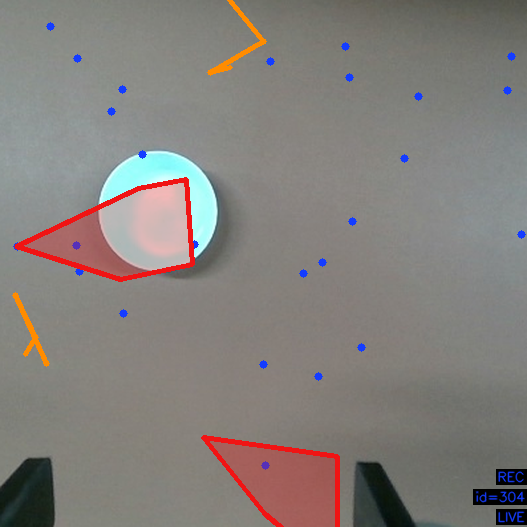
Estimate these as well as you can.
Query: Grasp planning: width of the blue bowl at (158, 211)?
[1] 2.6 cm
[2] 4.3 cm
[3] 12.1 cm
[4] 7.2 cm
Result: 3
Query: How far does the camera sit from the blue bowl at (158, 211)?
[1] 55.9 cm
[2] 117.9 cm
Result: 1
